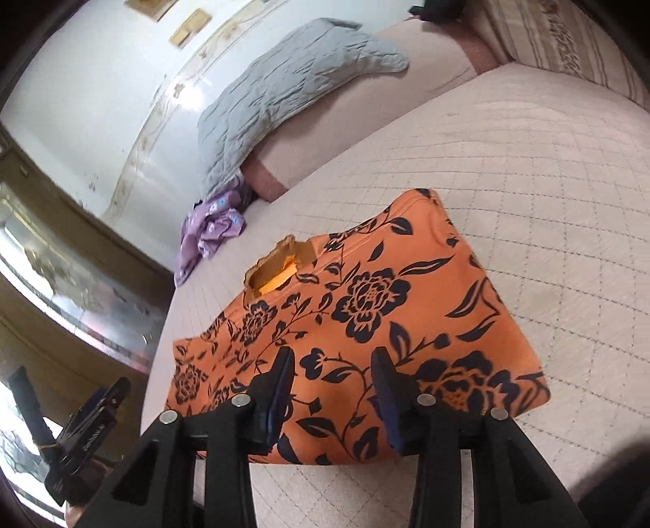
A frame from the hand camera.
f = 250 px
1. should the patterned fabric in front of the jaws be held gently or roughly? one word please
gently
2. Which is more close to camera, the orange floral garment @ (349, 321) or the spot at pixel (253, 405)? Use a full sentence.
Of the orange floral garment @ (349, 321) and the spot at pixel (253, 405), the one in front from the camera's view is the spot at pixel (253, 405).
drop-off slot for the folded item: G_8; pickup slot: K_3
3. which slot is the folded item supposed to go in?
slot G_8
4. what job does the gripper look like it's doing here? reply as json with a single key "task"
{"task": "folding or handling a piece of clothing on a couch or bed"}
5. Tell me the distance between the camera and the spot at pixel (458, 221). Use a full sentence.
The camera sees the spot at pixel (458, 221) at a depth of 21.8 centimetres.
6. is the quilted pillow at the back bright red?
no, it's a greyish blue.
